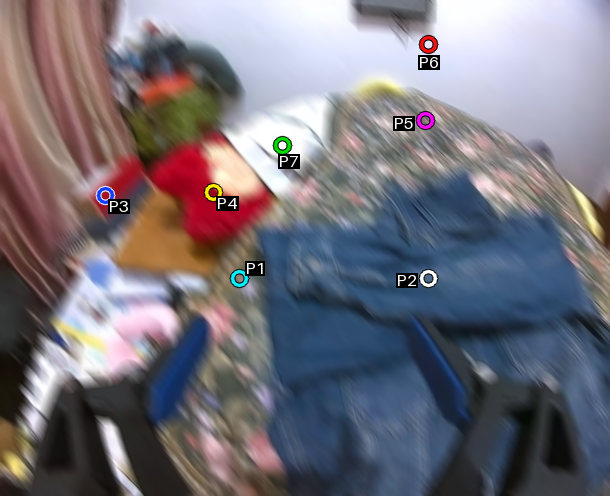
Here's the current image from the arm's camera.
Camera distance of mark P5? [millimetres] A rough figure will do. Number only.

624

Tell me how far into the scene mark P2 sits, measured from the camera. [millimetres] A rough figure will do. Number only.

311

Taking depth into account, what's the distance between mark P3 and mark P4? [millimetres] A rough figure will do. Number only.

565

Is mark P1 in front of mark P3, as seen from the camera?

Yes

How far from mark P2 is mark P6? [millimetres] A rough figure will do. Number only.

1430

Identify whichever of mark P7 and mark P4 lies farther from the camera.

mark P7

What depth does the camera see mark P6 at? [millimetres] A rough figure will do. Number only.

992

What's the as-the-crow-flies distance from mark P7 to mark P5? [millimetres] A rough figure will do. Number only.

413

